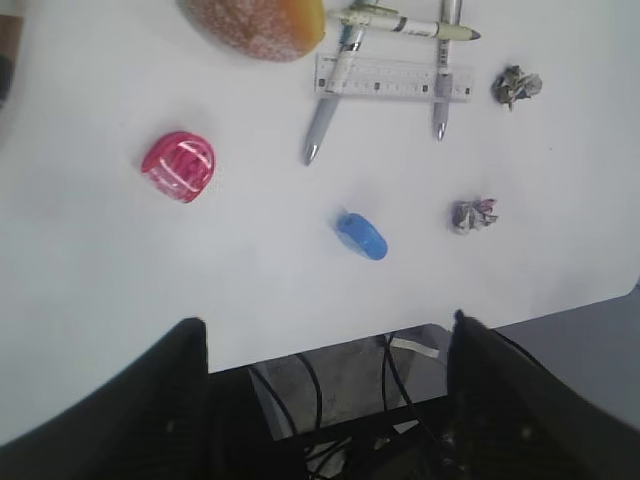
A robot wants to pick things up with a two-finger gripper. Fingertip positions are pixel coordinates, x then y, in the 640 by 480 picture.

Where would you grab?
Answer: [[155, 209], [202, 119]]

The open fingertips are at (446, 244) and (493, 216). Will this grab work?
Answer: No

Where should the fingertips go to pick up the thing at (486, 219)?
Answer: [[438, 218], [498, 207]]

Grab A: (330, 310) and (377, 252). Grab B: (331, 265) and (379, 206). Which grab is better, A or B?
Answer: B

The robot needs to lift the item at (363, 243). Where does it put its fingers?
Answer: [[335, 250], [370, 216]]

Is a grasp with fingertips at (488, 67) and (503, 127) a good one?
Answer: No

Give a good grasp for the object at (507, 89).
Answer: [[507, 59], [520, 110]]

